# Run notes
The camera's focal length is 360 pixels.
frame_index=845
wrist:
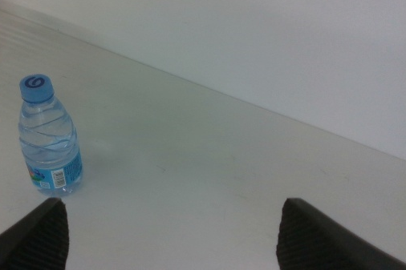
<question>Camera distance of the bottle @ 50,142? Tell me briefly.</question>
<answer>Looks like 0.397 m.</answer>
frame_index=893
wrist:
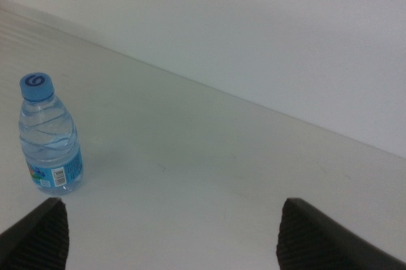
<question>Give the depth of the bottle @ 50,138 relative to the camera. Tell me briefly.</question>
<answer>0.396 m, roughly.</answer>
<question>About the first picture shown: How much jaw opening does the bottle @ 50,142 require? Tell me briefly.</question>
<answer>Close to 0.062 m.</answer>
